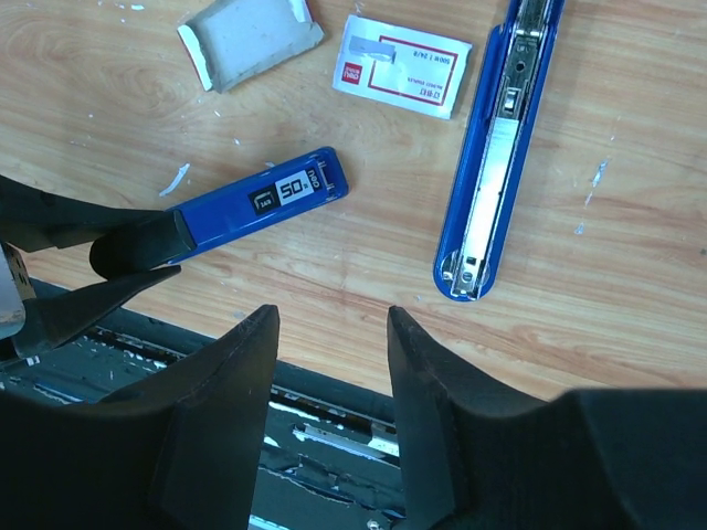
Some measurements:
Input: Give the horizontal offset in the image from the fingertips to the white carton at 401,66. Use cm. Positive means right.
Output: 3.4
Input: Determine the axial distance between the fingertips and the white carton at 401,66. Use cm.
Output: 14.7
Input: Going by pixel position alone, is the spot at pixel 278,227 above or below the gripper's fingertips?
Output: above
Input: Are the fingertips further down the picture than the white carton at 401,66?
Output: yes
